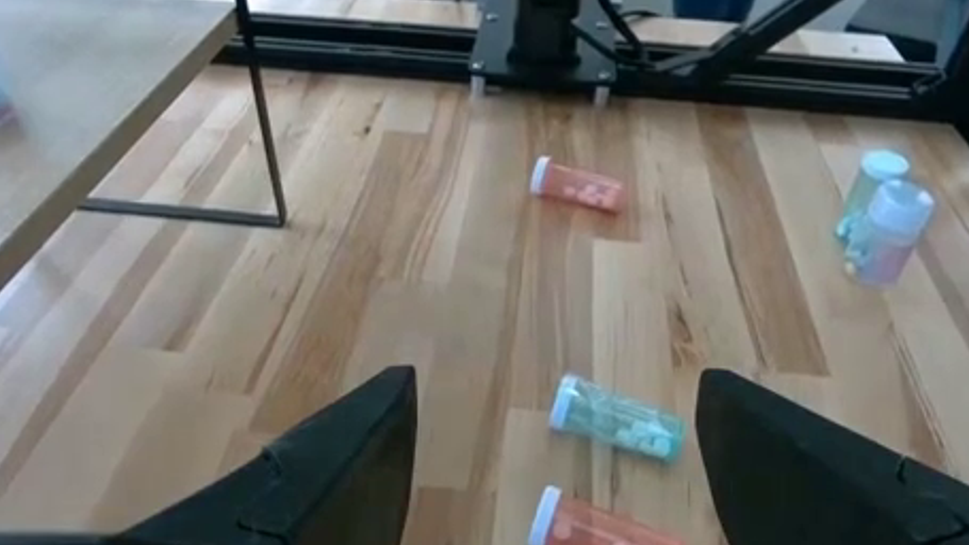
Which way and how far, on each of its three axes, should the hand travel to reach the pink bottle located at (603, 541)? In cm, please.
3.1 cm to the right, 15.2 cm down and 14.6 cm forward
fingers to the white cap located at (901, 203) how far
In cm, please.
~36.6 cm
